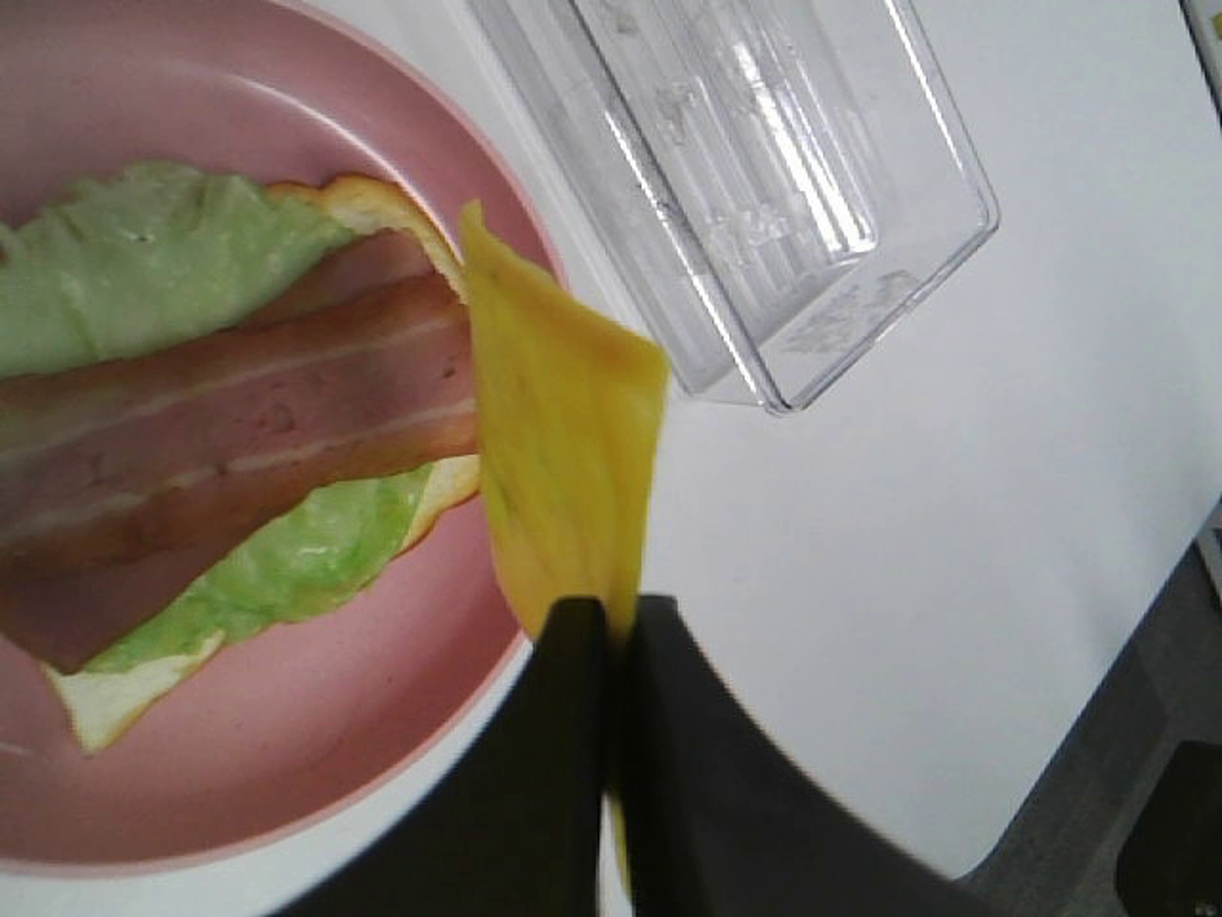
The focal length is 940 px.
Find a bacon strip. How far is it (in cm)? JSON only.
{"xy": [193, 440], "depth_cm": 22.0}
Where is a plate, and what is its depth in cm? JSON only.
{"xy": [308, 715], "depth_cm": 25.2}
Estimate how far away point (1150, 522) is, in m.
0.494
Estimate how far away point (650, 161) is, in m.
0.283
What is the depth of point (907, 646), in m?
0.393
